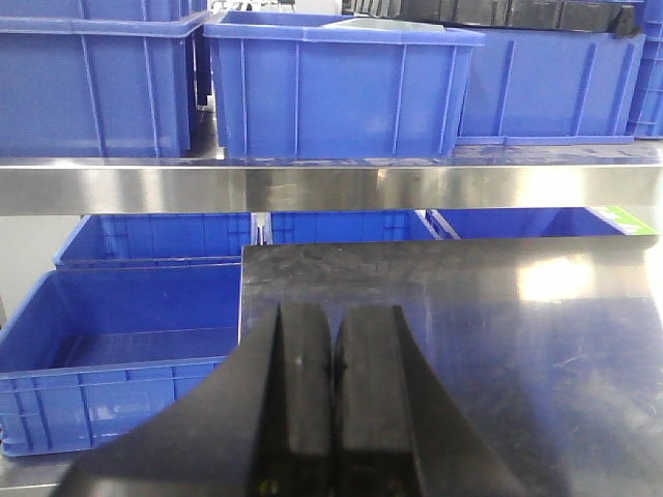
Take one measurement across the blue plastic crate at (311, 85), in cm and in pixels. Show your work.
Actual size: about 32.0 cm
Edges: (214, 83), (464, 89)
Size in pixels = sqrt((464 - 214)^2 + (89 - 83)^2) = 250 px
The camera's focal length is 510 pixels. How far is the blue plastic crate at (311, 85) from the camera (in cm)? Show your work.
Depth = focal length * actual size / size in pixels = 510 * 32.0 / 250 = 65.3 cm
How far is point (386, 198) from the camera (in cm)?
64.0
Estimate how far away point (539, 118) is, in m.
0.805
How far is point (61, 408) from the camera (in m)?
0.806
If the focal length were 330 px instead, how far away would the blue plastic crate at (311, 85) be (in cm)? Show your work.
Depth = focal length * actual size / size in pixels = 330 * 32.0 / 250 = 42.2 cm
